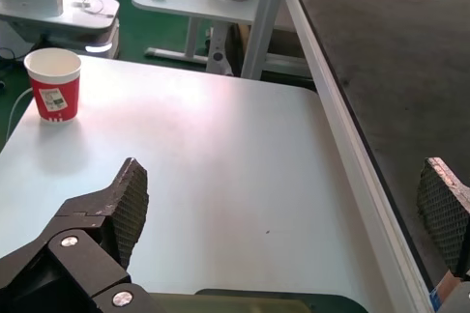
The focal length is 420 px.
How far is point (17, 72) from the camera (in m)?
2.170
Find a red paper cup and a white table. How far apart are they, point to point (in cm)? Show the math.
Red paper cup: pixel (52, 83), depth ≈ 65.9 cm
White table: pixel (228, 160), depth ≈ 74.1 cm
Offset in the image plane ≈ 29.8 cm
Depth offset = 74.1 - 65.9 = 8.2 cm
Distance = √(offset in the image plane² + depth offset²) = √(29.8² + 8.2²) = 30.9 cm
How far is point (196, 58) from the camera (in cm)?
258.6
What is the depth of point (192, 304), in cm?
47.9
